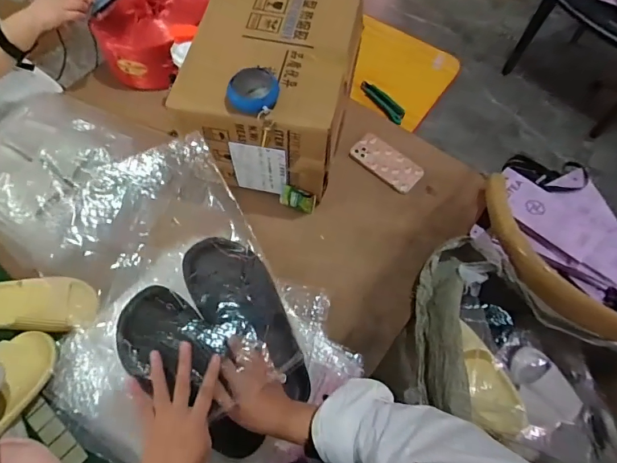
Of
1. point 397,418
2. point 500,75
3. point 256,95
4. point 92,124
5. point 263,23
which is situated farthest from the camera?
point 500,75

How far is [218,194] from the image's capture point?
0.64 meters

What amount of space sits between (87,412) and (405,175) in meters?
0.73

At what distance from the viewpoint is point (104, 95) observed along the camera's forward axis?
3.371 feet

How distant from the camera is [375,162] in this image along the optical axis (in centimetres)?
91.5

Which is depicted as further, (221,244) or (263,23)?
(263,23)

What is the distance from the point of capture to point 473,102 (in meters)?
1.58

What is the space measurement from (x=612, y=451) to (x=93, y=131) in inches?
45.44

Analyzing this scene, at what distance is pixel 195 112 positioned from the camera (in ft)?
2.31

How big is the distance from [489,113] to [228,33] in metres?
1.12

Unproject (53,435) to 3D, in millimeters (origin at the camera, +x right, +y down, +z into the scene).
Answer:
(-416, 333, 665)

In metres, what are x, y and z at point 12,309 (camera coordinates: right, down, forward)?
(-0.518, 0.136, 0.718)

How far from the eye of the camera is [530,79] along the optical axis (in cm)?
165.8

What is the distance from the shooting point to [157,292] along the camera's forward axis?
522mm

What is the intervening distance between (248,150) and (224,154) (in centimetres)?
5.4

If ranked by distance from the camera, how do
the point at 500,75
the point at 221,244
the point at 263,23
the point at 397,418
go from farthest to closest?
the point at 500,75 → the point at 263,23 → the point at 221,244 → the point at 397,418

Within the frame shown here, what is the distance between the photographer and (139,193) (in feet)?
2.00

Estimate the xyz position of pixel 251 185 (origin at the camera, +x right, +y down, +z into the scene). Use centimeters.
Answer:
(-11.8, -9.4, 86.2)

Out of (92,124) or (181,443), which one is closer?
(181,443)

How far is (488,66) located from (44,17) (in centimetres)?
158.6

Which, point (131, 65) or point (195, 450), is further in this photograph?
point (131, 65)

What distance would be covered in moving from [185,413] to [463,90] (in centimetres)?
153.5

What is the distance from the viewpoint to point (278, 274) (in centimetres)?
102.5
